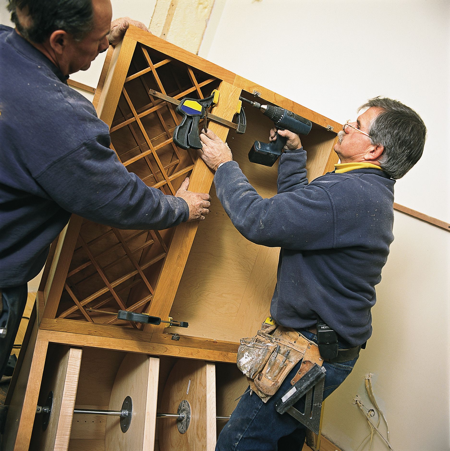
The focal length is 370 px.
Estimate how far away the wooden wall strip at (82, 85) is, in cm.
238.9
